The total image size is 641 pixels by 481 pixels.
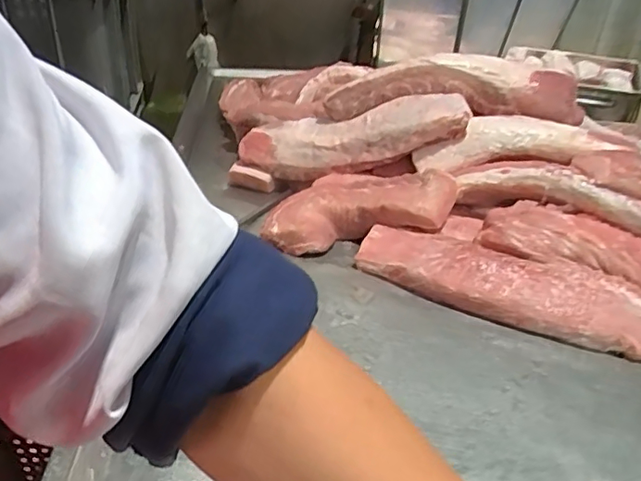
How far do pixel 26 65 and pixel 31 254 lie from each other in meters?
0.08

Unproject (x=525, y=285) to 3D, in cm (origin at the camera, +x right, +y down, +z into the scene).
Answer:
(29.3, 6.6, 81.6)

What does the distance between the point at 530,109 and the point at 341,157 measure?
36.6 centimetres

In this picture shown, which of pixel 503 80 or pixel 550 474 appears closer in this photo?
pixel 550 474

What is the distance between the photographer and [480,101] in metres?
1.07

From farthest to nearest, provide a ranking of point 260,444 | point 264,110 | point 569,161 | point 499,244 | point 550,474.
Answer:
point 264,110 > point 569,161 > point 499,244 > point 550,474 > point 260,444

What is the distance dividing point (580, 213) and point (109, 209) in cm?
85.6

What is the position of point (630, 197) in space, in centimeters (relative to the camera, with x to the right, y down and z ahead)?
(47.7, -6.5, 89.9)

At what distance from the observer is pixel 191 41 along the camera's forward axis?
8.211 ft

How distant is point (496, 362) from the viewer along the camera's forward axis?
2.404ft

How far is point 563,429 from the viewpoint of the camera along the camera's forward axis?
2.112ft

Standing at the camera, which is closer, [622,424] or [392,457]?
[392,457]

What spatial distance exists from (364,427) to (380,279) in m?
0.65

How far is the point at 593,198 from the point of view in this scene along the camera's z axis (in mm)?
912

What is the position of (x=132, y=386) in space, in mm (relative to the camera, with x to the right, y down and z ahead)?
(-82, 63, 230)

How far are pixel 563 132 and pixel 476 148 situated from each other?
158mm

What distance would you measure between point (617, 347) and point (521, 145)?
0.40 metres

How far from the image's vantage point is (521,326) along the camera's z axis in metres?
0.81

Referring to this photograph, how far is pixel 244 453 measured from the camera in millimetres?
252

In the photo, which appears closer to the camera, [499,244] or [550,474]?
[550,474]

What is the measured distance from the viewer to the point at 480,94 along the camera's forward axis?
1.07 meters

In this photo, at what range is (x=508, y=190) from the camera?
3.163ft

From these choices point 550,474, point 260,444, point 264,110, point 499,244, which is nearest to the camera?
point 260,444
